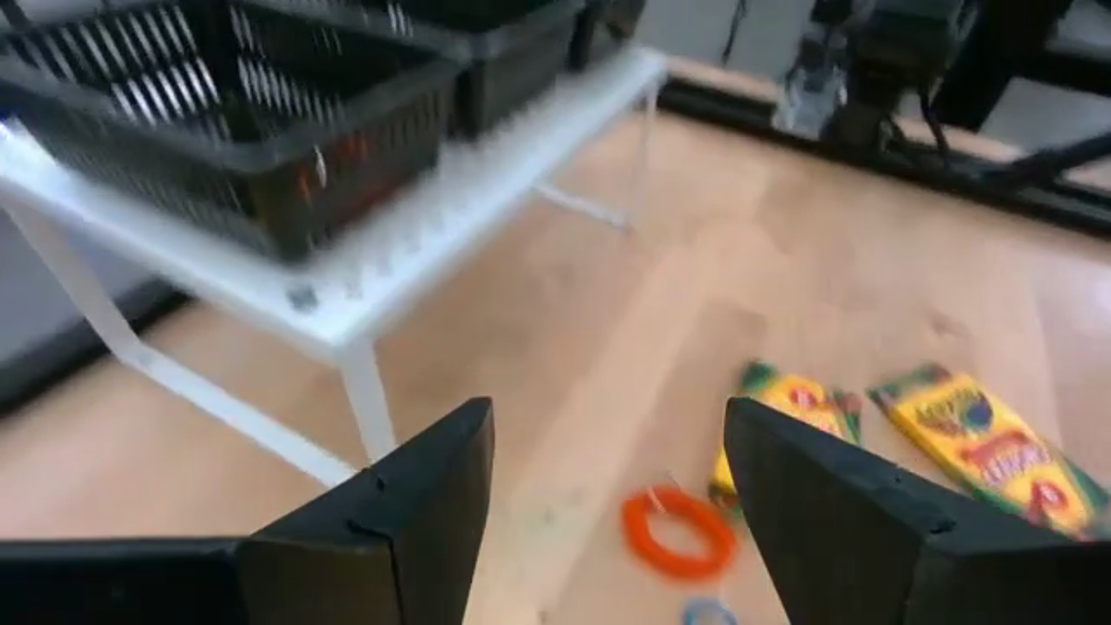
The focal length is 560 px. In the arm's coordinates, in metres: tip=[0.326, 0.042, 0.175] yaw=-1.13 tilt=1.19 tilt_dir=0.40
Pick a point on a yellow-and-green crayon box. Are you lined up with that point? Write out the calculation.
Yellow-and-green crayon box: pixel (978, 440)
Spot straight below the gripper: below the image
Gap right in the image ≈ 0.259 m
Gap up in the image ≈ 0.130 m
Image right, in the arm's axes = (cos(yaw), sin(yaw)) = (cos(-1.13), sin(-1.13)) = (0.427, -0.904)
Image up, in the arm's axes = (-sin(yaw), cos(yaw)) = (0.904, 0.427)
Move = gap right * image right + gap up * image up = 0.259 * (0.427, -0.904) + 0.130 * (0.904, 0.427) = (0.228, -0.179) m
Target = tip + move = (0.326, 0.042) + (0.228, -0.179) = (0.554, -0.137) m
Distance to move = sqrt(0.228^2 + (-0.179)^2) = 0.290 m
Lined up (within 0.02 m)? 0.290 >= 0.02, so no
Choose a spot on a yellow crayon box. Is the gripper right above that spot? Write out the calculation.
Yellow crayon box: pixel (823, 407)
Spot straight below the gripper: below the image
Gap right in the image ≈ 0.170 m
Gap up in the image ≈ 0.149 m
Image right, in the arm's axes = (cos(yaw), sin(yaw)) = (cos(-1.13), sin(-1.13)) = (0.427, -0.904)
Image up, in the arm's axes = (-sin(yaw), cos(yaw)) = (0.904, 0.427)
Move = gap right * image right + gap up * image up = 0.170 * (0.427, -0.904) + 0.149 * (0.904, 0.427) = (0.207, -0.090) m
Target = tip + move = (0.326, 0.042) + (0.207, -0.090) = (0.533, -0.048) m
Distance to move = sqrt(0.207^2 + (-0.090)^2) = 0.226 m
Lined up (within 0.02 m)? 0.226 >= 0.02, so no
